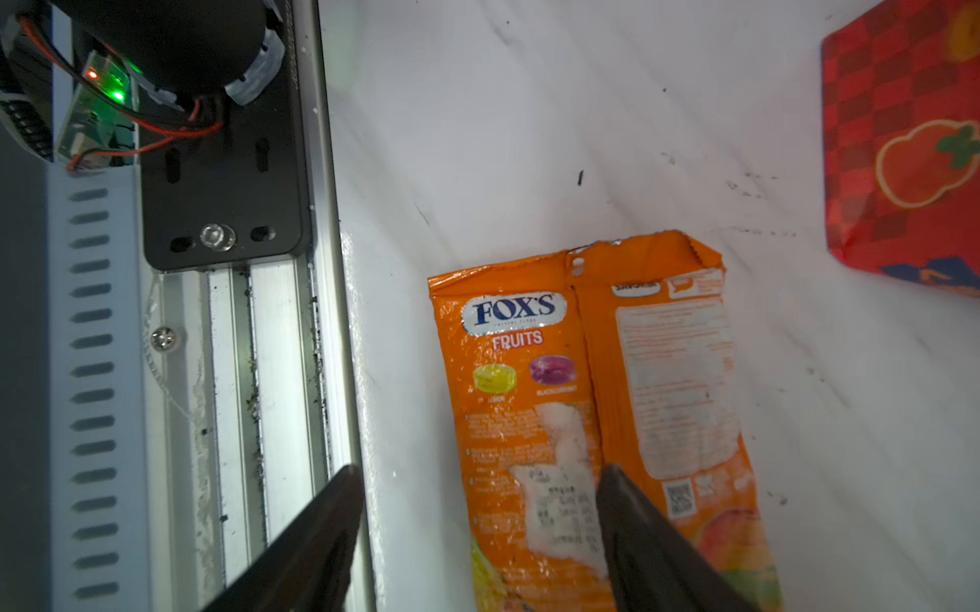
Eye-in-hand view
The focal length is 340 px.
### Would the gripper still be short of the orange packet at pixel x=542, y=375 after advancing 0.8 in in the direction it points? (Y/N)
Y

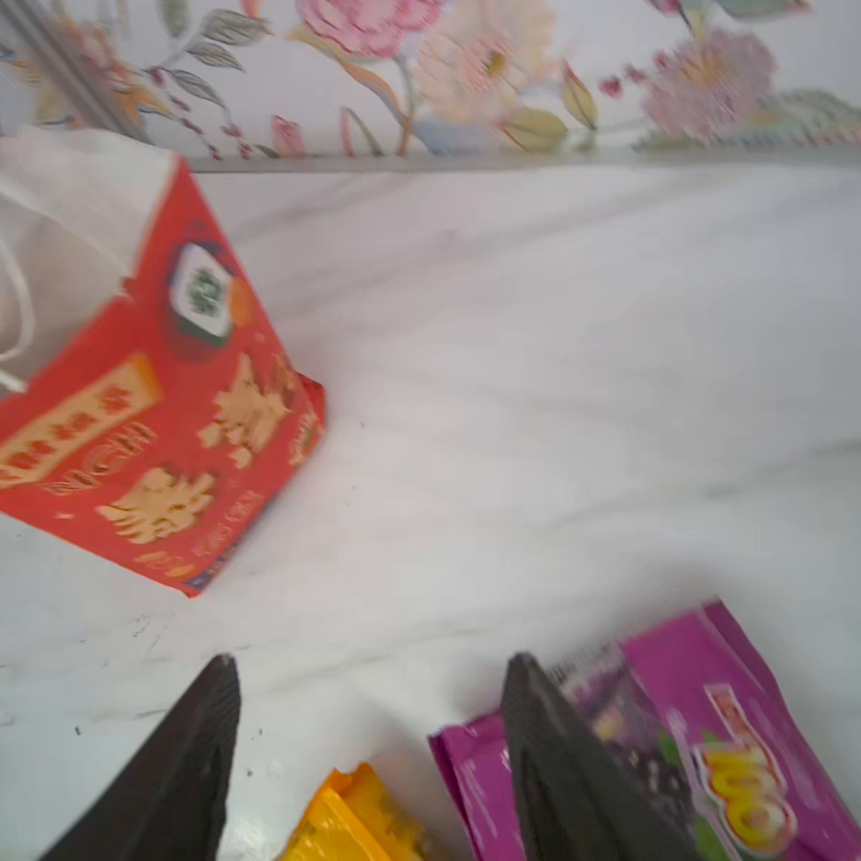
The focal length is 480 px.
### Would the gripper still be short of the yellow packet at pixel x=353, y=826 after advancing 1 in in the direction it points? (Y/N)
Y

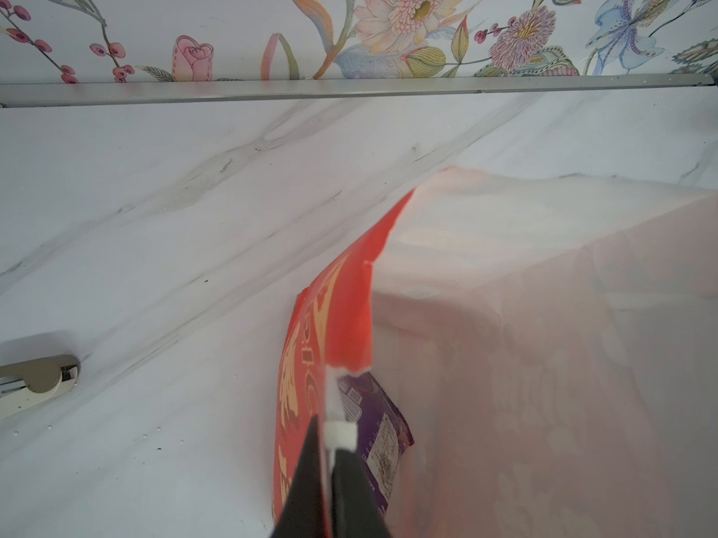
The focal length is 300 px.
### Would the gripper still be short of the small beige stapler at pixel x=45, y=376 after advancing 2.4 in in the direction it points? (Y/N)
Y

